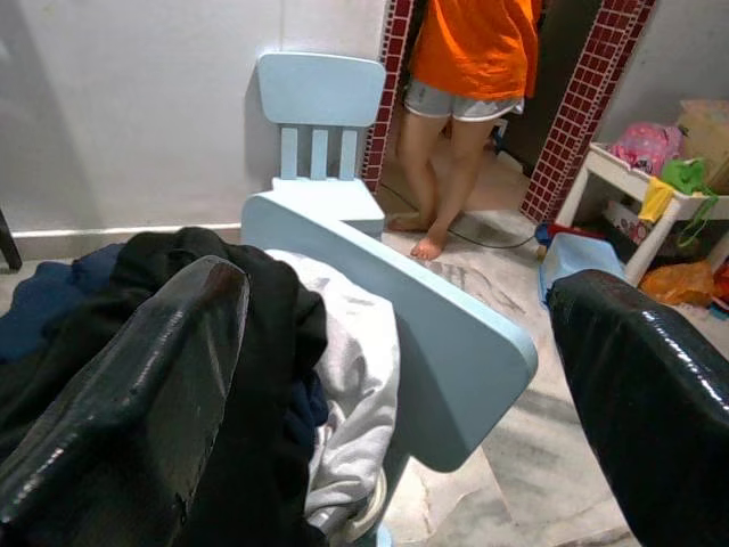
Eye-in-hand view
Camera-to-point (318,489) range? (Unit: feet) No need to be exact. Number only. 1
Which is nearest the camera out of point (359,238) and point (426,115)? point (359,238)
Find the distance between point (368,168) and the camera. (Unit: feet) No need to be exact. Number only. 5
How far off is point (340,156) from whoever took this picture? (Unit: feet) No need to be exact. Number only. 5
Which of these is closer to the viewer: point (480,115) or point (611,425)? point (611,425)
Point (426,115) to point (340,156), how far? (Unit: feet) No need to be exact. Number only. 1
